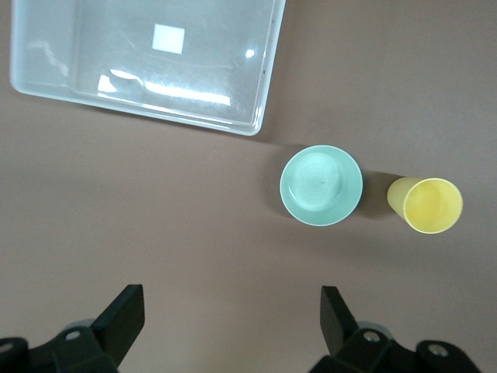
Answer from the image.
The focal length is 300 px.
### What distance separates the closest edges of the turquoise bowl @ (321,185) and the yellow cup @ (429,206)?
5 cm.

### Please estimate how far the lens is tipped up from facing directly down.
10 deg.

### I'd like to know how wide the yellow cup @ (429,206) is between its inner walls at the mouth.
7 cm.

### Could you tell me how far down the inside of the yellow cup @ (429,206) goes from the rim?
7 cm.

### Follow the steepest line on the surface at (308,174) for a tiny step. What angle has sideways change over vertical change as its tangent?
89 deg.

